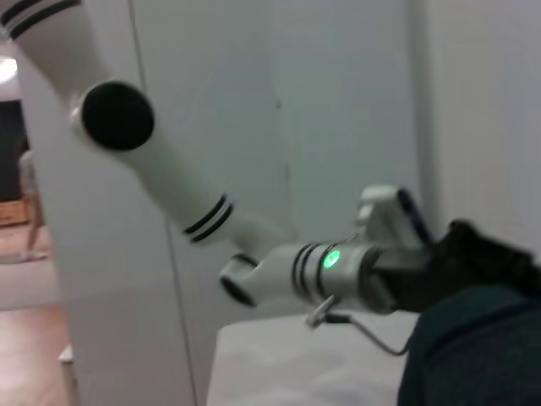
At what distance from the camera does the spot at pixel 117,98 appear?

The spot at pixel 117,98 sits about 43.9 centimetres away.

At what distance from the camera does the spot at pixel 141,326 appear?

The spot at pixel 141,326 sits about 120.3 centimetres away.

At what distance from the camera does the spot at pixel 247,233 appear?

The spot at pixel 247,233 sits about 51.1 centimetres away.

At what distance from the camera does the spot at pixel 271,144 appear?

The spot at pixel 271,144 sits about 113.6 centimetres away.

